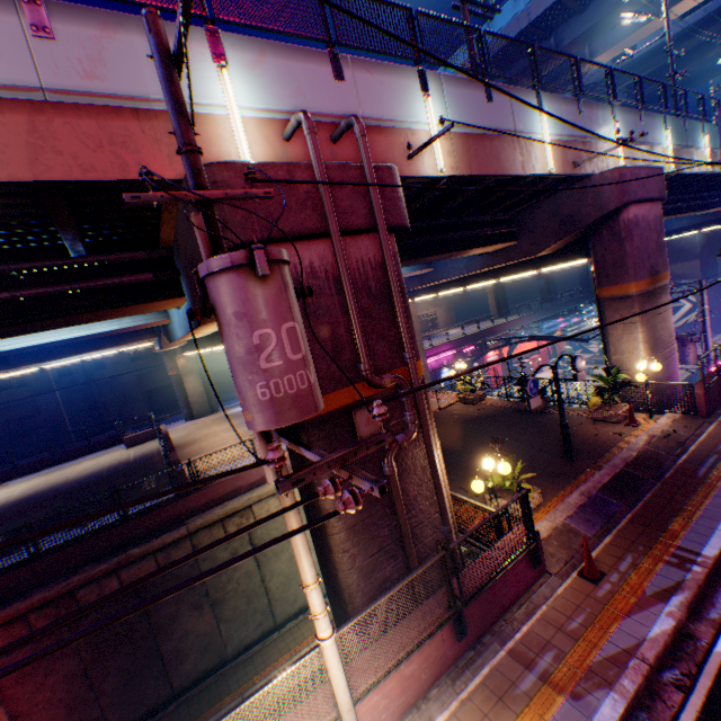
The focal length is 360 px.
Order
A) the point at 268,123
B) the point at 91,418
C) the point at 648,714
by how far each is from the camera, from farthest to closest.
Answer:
1. the point at 91,418
2. the point at 268,123
3. the point at 648,714

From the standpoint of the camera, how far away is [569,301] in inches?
1973

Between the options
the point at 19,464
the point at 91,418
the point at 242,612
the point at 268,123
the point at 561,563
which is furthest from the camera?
the point at 91,418

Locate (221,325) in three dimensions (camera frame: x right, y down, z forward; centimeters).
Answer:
(-128, -33, 331)

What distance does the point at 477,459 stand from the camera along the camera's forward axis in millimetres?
13320

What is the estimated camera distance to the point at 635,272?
13523mm

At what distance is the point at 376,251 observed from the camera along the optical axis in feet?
24.1

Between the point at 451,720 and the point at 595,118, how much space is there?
59.0ft

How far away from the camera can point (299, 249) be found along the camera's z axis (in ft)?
21.2

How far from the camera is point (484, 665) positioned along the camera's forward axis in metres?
6.29

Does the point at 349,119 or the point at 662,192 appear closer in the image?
the point at 349,119

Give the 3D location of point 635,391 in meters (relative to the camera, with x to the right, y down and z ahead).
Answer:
(10.61, 1.19, 13.89)

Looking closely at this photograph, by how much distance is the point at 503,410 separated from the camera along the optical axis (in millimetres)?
17516

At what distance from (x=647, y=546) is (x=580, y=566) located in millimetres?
1558

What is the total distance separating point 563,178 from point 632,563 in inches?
514

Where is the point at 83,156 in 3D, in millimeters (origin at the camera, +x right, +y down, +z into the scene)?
(-4199, -3104, 5473)

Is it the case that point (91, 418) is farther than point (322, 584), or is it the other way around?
point (91, 418)

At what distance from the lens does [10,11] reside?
503 centimetres

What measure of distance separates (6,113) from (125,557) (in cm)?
1315

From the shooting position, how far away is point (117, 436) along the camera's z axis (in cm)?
3097

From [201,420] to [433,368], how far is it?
895 inches

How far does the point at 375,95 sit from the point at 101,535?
52.1 ft

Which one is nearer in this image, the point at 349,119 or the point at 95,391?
the point at 349,119
